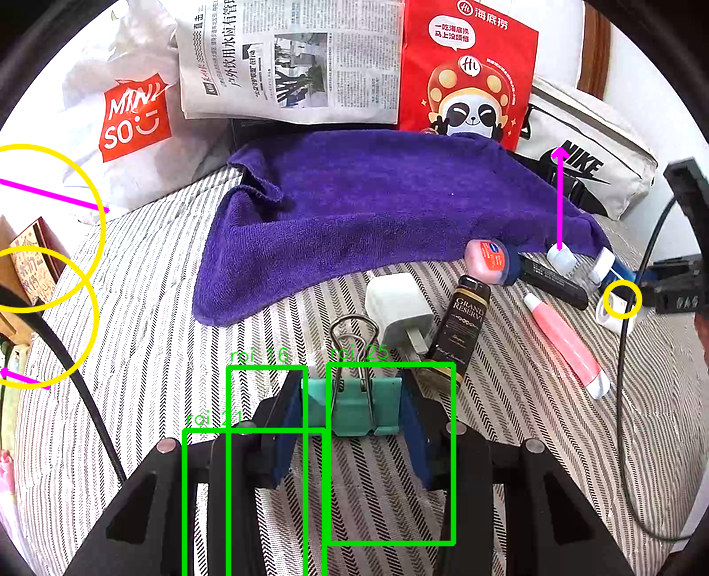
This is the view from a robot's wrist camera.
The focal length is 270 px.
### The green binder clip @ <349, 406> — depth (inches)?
4.2

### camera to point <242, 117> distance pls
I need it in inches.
7.7

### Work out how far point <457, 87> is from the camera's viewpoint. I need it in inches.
10.1

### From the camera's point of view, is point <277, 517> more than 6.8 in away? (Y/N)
N

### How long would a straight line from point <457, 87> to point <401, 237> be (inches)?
11.6

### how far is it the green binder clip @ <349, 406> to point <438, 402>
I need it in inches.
1.4

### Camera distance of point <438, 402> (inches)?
3.5

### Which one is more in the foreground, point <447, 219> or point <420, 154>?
point <447, 219>

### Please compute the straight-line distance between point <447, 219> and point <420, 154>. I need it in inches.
7.9

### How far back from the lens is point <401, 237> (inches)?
6.4

